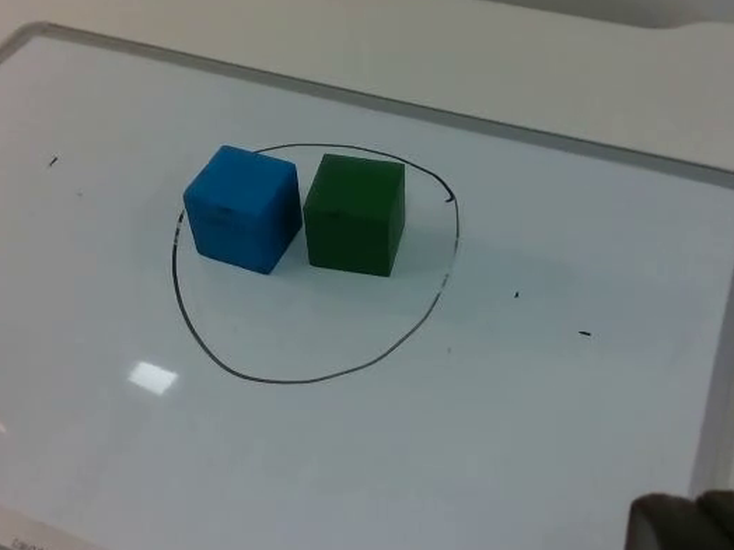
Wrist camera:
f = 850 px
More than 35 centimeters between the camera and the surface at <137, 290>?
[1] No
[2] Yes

2

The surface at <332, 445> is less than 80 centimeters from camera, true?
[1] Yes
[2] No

1

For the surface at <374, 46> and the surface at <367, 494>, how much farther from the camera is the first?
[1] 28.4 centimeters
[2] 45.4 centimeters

1

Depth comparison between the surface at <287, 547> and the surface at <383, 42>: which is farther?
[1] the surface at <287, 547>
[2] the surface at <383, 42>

2

